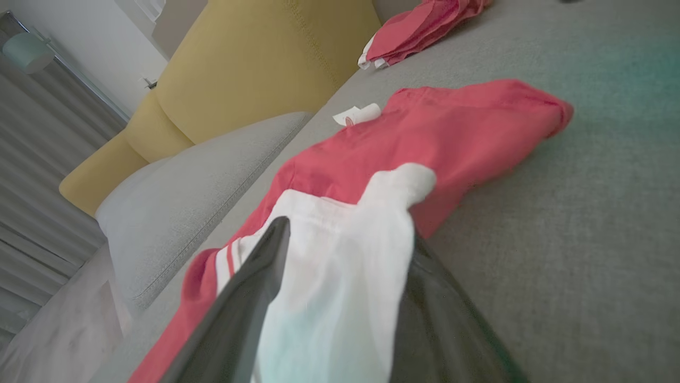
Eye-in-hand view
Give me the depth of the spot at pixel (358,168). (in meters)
0.146 meters
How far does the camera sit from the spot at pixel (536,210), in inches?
4.2 inches
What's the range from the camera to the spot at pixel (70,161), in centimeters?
238.0 centimeters
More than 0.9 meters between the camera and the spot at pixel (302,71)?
no
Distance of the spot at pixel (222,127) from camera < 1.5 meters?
yes
